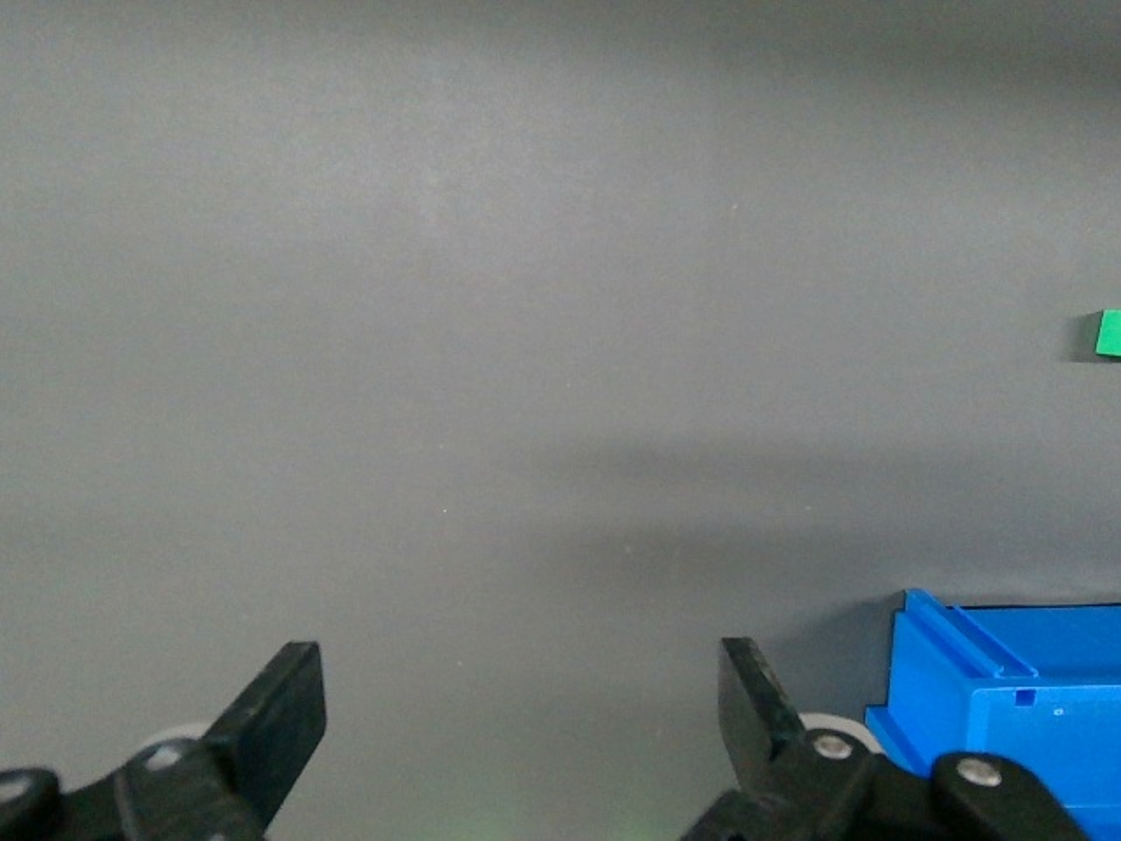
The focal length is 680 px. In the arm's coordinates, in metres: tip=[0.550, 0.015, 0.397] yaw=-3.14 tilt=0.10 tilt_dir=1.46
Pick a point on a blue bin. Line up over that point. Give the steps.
Blue bin: pixel (1018, 684)
Spot straight below the gripper: (559, 413)
Offset right in the picture: about 0.312 m
Offset up in the picture: about -0.167 m
Picture right, in the arm's axes = (cos(yaw), sin(yaw)) = (cos(-3.14), sin(-3.14)) = (-1.000, -0.002)
Picture up, in the arm's axes = (-sin(yaw), cos(yaw)) = (0.002, -1.000)
Move = offset right * picture right + offset up * picture up = 0.312 * (-1.000, -0.002) + (-0.167) * (0.002, -1.000) = (-0.312, 0.166) m
New position = tip + move = (0.550, 0.015) + (-0.312, 0.166) = (0.238, 0.181) m
Distance to move = sqrt((-0.312)^2 + 0.166^2) = 0.353 m
Already lined up (within 0.02 m)? 0.353 >= 0.02, so no
